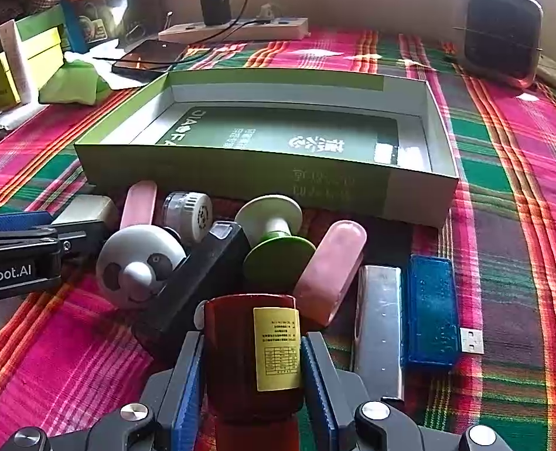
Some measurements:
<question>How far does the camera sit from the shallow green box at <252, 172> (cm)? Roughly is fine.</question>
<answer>Roughly 20 cm.</answer>
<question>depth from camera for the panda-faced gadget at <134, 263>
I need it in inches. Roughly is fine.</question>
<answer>6 in, roughly.</answer>
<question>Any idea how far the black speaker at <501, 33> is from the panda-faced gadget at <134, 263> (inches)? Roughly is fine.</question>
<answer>It comes to 19 in.</answer>
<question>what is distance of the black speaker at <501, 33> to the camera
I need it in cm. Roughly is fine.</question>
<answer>Close to 35 cm.</answer>
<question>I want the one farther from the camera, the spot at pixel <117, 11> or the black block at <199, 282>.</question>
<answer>My answer is the spot at pixel <117, 11>.</answer>
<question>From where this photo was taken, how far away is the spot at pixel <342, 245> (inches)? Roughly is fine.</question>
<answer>6 in or so.</answer>
